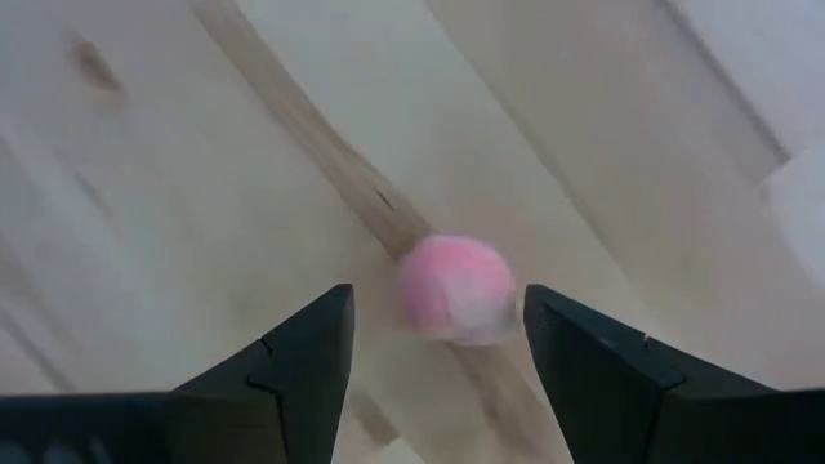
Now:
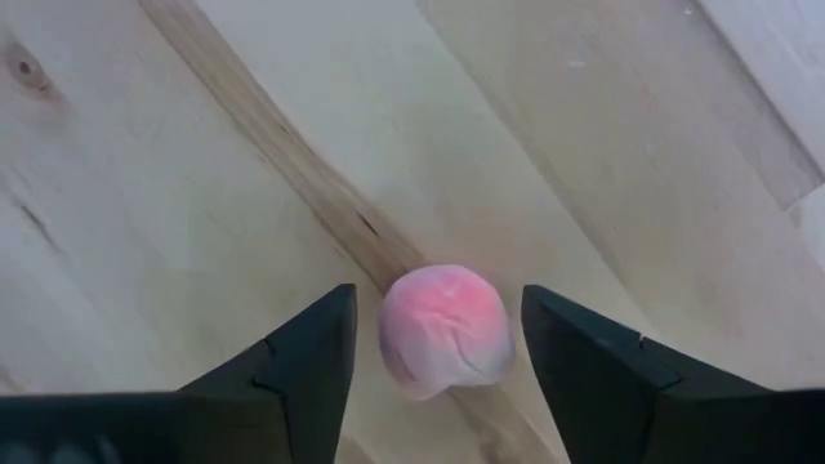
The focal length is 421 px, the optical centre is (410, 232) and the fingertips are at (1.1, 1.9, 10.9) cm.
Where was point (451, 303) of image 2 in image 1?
[459, 274]
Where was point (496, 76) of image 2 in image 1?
[498, 71]
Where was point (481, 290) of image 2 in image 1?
[488, 262]
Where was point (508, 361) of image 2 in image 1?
[507, 318]
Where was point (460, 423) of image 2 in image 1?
[463, 377]
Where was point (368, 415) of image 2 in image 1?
[379, 367]
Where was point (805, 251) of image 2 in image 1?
[774, 228]
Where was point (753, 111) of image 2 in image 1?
[726, 101]
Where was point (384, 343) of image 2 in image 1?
[398, 304]
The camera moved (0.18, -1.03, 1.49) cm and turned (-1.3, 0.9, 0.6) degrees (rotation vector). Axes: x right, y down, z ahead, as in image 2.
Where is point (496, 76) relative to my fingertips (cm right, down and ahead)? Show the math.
In image 1: (498, 71)
Lens distortion: small
Without the rotation = (498, 71) rotated by (1.3, -0.9, -0.6) degrees = (490, 60)
Disparity in y = 60 - 76 = -16 px
Pixels from centre = 60 - 232 = -172 px
Depth = (focal length × move down - pixels from centre × move ahead) / disparity = (421 × (-1.03) - (-172) × 1.49) / (-16) = (-433.63 - (-256.28)) / (-16) = -177.35 / (-16) = 11.1 cm
Right of the camera = (x - centre x) × depth / focal length = (496 - 410) × 11.1 / 421 = 2.3 cm
Down from the camera = (y - centre y) × depth / focal length = (76 - 232) × 11.1 / 421 = -4.1 cm
From the fingertips = (right, down, depth) - fingertips = (2.3, -4.1, 11.1) - (1.1, 1.9, 10.9) = (1.2, -6.0, 0.2) cm
Is that point where the fingertips would close? no
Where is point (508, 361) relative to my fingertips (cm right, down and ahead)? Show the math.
In image 1: (507, 318)
Lens distortion: small
Without the rotation = (507, 318) rotated by (1.3, -0.9, -0.6) degrees = (500, 307)
Disparity in y = 307 - 361 = -54 px
Pixels from centre = 307 - 232 = 75 px
Depth = (focal length × move down - pixels from centre × move ahead) / disparity = (421 × (-1.03) - 75 × 1.49) / (-54) = (-433.63 - 111.75) / (-54) = -545.38 / (-54) = 10.1 cm
Right of the camera = (x - centre x) × depth / focal length = (508 - 410) × 10.1 / 421 = 2.4 cm
Down from the camera = (y - centre y) × depth / focal length = (361 - 232) × 10.1 / 421 = 3.1 cm
From the fingertips = (right, down, depth) - fingertips = (2.4, 3.1, 10.1) - (1.1, 1.9, 10.9) = (1.3, 1.2, -0.8) cm
Is that point where the fingertips would close? yes
